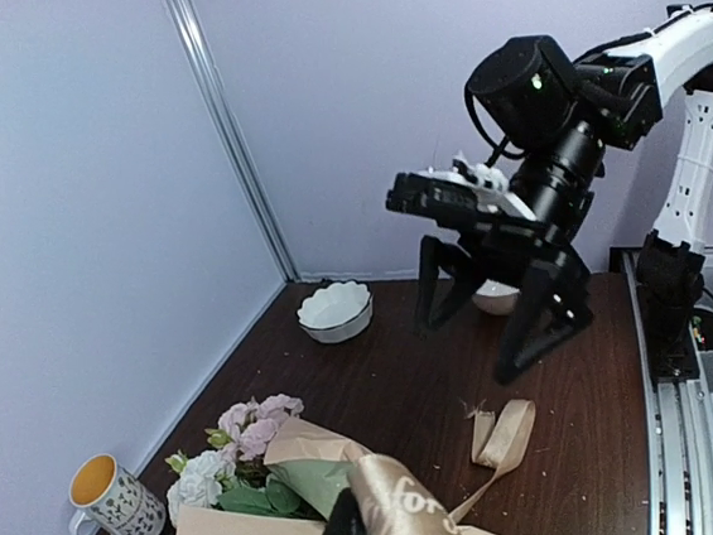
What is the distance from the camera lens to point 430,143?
28.19 inches

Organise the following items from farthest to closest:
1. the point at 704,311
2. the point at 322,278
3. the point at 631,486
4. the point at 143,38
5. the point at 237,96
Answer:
the point at 322,278
the point at 237,96
the point at 143,38
the point at 704,311
the point at 631,486

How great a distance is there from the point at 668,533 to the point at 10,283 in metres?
0.85

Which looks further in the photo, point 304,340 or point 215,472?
point 304,340

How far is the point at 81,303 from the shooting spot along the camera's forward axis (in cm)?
56.0

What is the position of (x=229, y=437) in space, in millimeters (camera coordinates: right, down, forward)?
(-171, 225, 519)

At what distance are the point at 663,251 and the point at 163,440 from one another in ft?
2.62

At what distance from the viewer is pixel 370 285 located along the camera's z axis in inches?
33.16

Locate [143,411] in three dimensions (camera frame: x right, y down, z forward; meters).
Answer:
(-0.364, 0.242, 0.631)

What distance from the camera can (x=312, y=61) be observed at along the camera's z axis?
712mm

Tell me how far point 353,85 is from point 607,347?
0.59m

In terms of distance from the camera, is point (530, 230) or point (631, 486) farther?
point (631, 486)

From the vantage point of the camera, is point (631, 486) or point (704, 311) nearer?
point (631, 486)

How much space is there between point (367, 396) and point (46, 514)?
53.1cm

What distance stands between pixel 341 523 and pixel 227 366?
2.412 feet

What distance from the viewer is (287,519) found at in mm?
328

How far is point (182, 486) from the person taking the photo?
1.284 ft

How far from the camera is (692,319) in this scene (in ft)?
1.57

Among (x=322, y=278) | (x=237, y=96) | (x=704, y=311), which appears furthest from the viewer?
(x=322, y=278)

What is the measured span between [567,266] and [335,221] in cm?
68.1

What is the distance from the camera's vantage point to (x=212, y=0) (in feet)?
2.31

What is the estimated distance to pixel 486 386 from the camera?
533mm

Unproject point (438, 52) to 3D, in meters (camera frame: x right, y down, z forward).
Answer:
(0.131, -0.349, 0.621)
